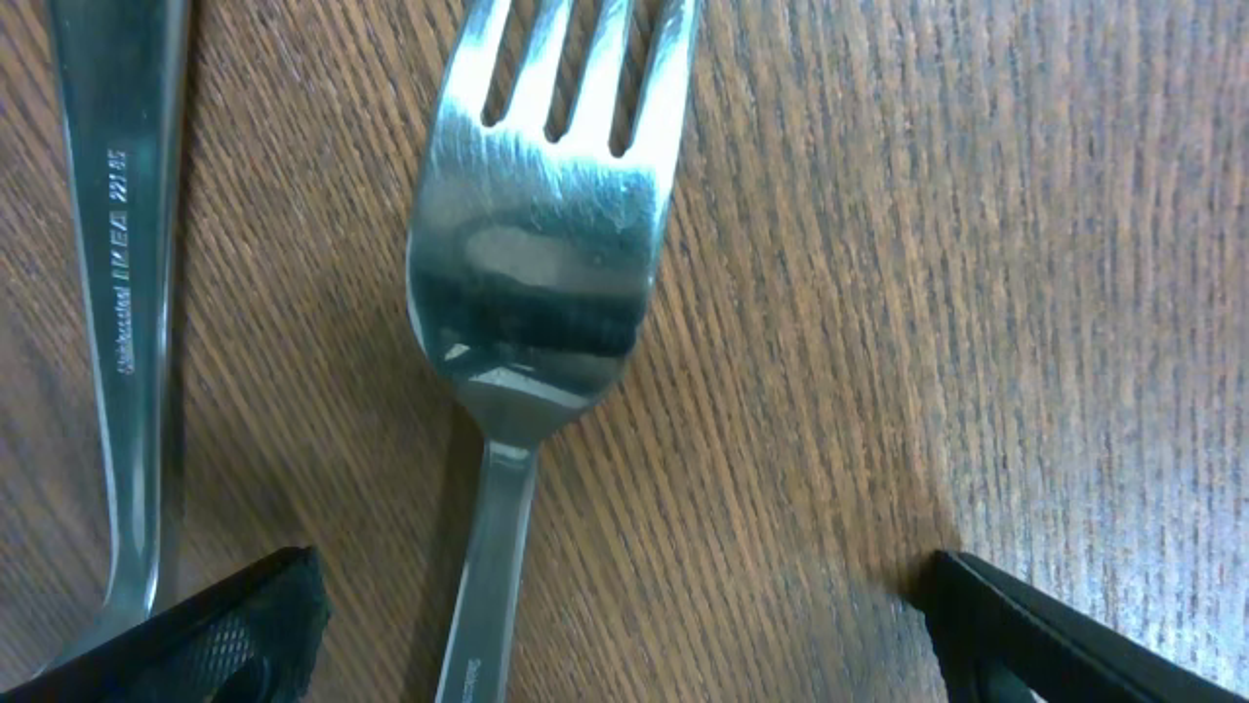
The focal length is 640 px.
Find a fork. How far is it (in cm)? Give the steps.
Position in the image: (539, 211)
Endpoints: (413, 321), (624, 361)
Apparent size = sqrt((624 - 413)^2 + (361 - 321)^2) = 215 px
Actual size: about 2.8 cm
Distance from the camera = focal length * actual size / apparent size = 640 * 2.8 / 215 = 8.3 cm
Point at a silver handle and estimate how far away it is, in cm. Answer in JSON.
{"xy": [479, 645], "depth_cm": 10.5}
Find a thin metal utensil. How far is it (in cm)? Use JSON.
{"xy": [120, 38], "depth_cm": 7.6}
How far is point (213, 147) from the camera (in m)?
0.083
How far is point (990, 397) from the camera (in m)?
0.086
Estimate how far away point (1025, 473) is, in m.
0.090
